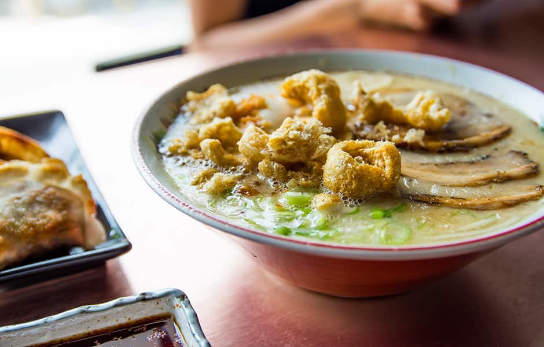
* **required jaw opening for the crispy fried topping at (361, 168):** 0.035 m
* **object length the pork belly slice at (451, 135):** 0.083 m
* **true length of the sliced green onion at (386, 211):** 0.017 m
